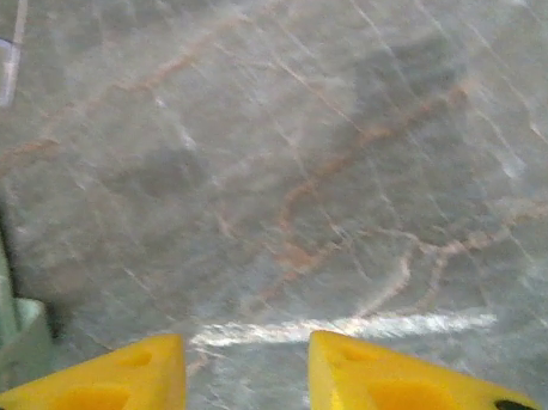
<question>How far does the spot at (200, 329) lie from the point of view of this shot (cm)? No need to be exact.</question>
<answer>16 centimeters.</answer>
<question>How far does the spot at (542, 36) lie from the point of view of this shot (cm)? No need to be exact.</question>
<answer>12 centimeters.</answer>
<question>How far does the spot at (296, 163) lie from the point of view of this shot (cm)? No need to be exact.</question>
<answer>14 centimeters.</answer>
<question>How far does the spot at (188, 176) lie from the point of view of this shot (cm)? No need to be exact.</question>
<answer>15 centimeters.</answer>
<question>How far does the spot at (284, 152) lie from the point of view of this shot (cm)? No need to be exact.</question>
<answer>14 centimeters.</answer>
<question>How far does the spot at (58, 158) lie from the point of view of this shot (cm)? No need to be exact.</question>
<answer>16 centimeters.</answer>
